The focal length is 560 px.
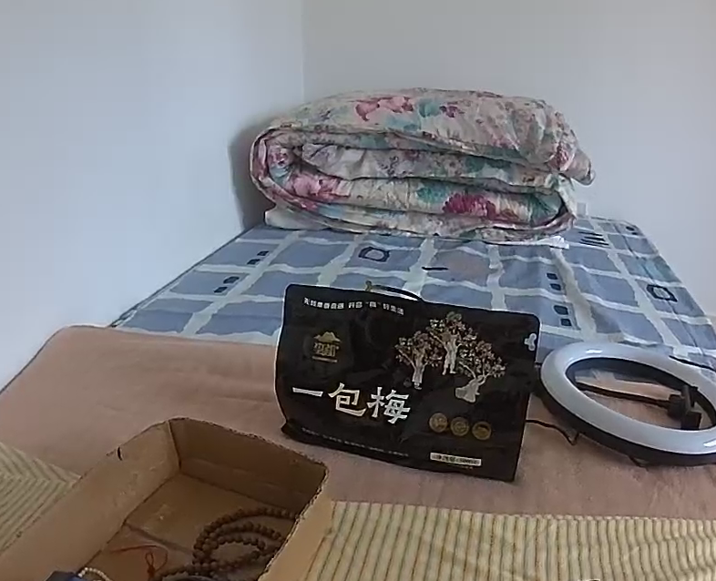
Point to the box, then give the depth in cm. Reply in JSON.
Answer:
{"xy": [289, 556], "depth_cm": 33.6}

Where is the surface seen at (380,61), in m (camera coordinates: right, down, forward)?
(0.074, -0.695, 1.592)

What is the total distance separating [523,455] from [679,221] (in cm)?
138.1

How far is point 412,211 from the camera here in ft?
4.08

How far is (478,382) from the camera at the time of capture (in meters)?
0.47

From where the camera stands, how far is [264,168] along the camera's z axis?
123.8cm

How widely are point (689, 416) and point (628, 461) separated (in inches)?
4.51

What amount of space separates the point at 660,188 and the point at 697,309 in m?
0.73

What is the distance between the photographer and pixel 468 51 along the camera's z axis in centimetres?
152.6

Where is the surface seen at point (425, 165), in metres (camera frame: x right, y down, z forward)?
(0.148, -0.277, 1.203)

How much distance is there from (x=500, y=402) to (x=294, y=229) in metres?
0.91

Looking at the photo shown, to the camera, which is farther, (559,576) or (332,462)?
(332,462)

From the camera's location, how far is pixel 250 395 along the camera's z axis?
0.61 m

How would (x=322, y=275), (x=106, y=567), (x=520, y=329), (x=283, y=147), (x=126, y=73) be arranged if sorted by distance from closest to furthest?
1. (x=106, y=567)
2. (x=520, y=329)
3. (x=126, y=73)
4. (x=322, y=275)
5. (x=283, y=147)

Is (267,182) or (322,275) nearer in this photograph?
(322,275)

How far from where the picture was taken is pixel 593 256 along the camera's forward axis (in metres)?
1.20

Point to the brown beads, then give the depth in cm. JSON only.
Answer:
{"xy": [240, 537], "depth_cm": 38.2}

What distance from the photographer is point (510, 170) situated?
1158mm

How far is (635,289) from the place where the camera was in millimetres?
1025
